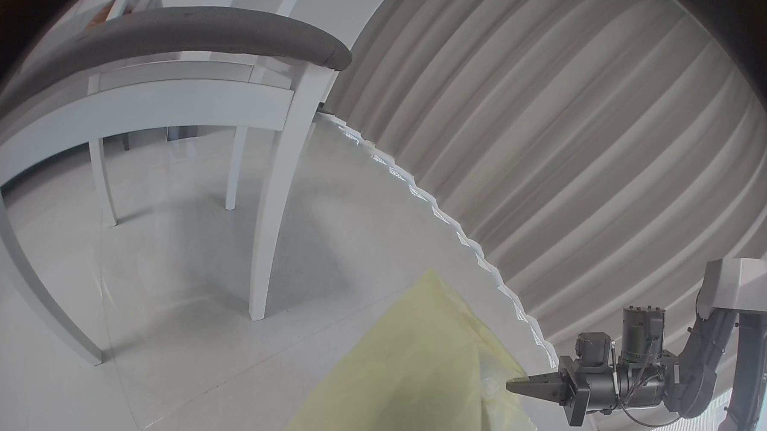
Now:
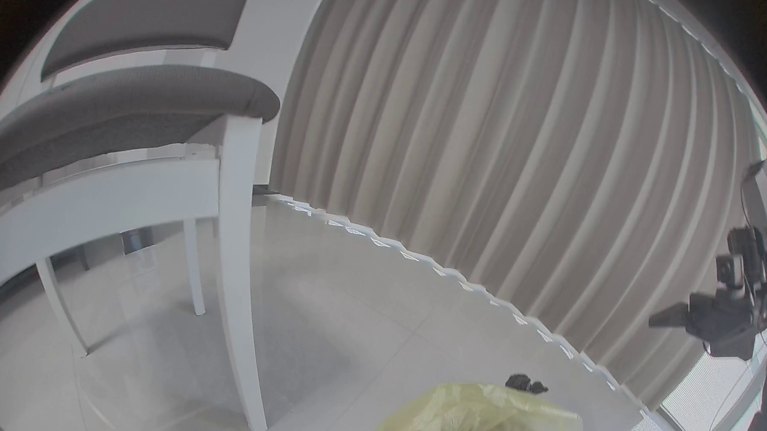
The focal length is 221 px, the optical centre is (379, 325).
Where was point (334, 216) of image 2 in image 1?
[381, 153]
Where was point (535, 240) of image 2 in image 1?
[563, 246]
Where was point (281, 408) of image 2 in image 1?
[280, 305]
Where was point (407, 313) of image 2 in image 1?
[416, 264]
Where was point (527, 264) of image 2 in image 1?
[547, 265]
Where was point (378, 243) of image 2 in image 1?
[414, 193]
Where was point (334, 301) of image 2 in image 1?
[354, 231]
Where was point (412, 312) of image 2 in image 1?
[421, 265]
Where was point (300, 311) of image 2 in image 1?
[320, 230]
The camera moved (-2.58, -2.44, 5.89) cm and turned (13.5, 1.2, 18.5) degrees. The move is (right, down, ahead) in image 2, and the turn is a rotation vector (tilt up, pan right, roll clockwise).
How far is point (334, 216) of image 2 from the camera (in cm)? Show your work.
In image 1: (381, 153)
Lens distortion: too large to triangulate
Estimated depth ≈ 151.2 cm
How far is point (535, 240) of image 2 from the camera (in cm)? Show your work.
In image 1: (563, 246)
Lens distortion: too large to triangulate
Estimated depth ≈ 96.4 cm
